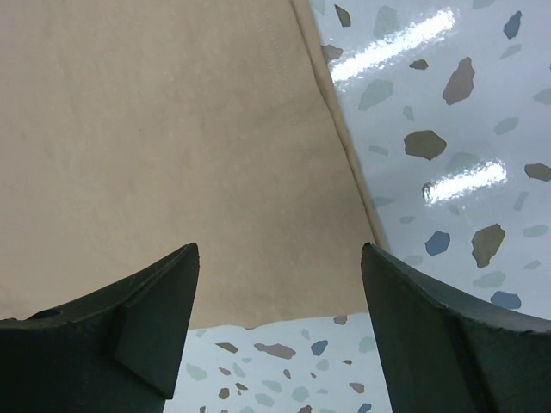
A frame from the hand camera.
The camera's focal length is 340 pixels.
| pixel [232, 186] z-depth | 22.1cm |
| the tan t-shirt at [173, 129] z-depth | 22.1cm |
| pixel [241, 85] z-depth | 20.0cm |
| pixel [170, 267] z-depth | 11.3cm |
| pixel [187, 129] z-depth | 21.8cm |
